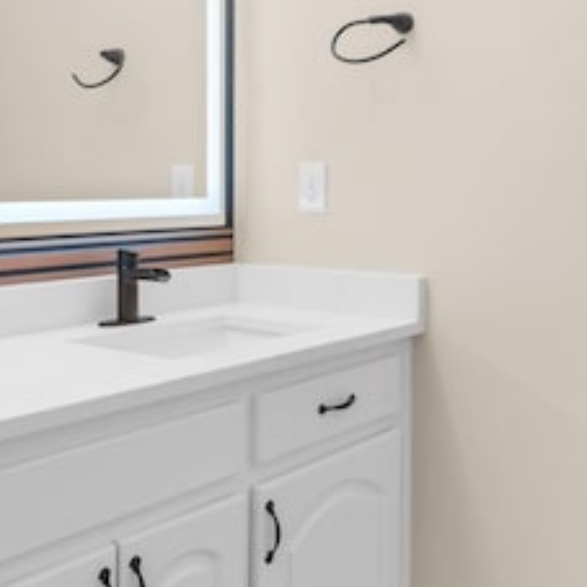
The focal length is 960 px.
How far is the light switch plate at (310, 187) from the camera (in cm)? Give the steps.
Edges: (312, 160), (312, 213)
Real size ≈ 12.7 cm
Size in pixels = 213 - 160 = 53 px
Depth = focal length * real size / size in pixels = 960 * 12.7 / 53 = 230.0 cm
